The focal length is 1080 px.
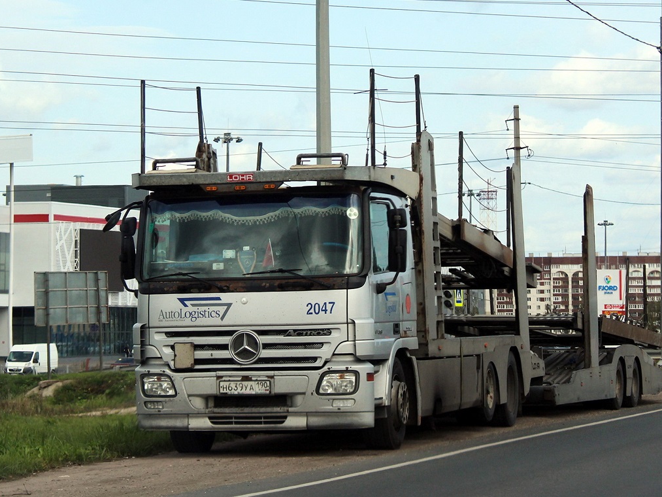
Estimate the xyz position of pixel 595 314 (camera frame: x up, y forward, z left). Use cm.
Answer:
(-111, 1814, -447)

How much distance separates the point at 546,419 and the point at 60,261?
209ft

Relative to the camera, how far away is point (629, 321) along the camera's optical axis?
77.5 feet

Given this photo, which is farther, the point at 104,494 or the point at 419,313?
the point at 419,313

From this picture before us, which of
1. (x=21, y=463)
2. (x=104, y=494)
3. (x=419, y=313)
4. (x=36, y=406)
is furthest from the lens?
(x=36, y=406)

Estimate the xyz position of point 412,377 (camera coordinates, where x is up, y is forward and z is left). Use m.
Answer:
(-1.48, 12.32, -0.94)

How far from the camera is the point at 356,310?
11.0 meters

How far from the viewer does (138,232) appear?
1151 cm

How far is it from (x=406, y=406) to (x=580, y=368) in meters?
6.93

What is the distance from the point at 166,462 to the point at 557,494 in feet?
15.5

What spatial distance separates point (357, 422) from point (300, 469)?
0.90 metres

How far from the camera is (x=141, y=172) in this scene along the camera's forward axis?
1166 centimetres

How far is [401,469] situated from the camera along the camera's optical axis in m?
10.1

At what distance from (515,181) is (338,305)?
625cm

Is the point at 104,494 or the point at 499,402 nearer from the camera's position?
the point at 104,494

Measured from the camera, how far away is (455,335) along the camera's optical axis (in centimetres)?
1609

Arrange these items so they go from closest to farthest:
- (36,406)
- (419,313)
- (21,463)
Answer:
(21,463)
(419,313)
(36,406)

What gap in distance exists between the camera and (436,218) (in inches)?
532

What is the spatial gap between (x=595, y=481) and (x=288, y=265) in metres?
3.79

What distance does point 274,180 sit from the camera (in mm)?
11323

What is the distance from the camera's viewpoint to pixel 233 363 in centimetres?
1119

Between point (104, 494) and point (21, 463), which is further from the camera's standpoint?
point (21, 463)

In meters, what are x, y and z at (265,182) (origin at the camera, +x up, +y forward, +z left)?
(0.69, 11.36, 0.69)
